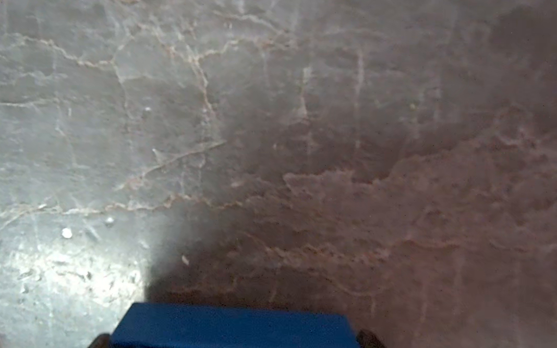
Estimate how far from the lens the surface at (506, 106) is. Don't use digits. -> Eleven centimetres.
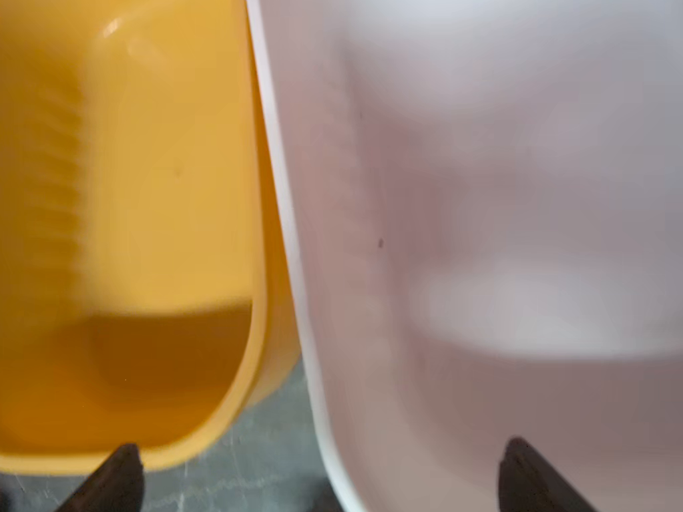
Estimate how far from the lens the surface at (288, 166) is. Don't use digits. -> Fifteen centimetres.
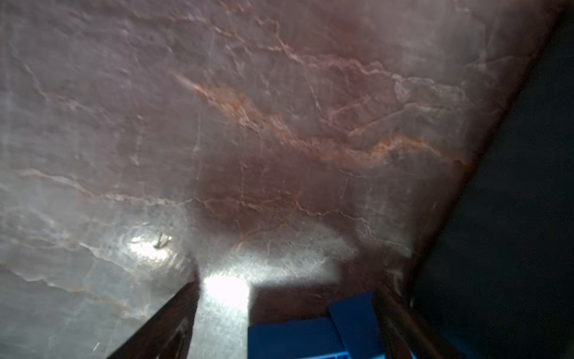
Estimate how far from the lens the surface at (308, 328) is. Don't use digits. -> Ten centimetres.
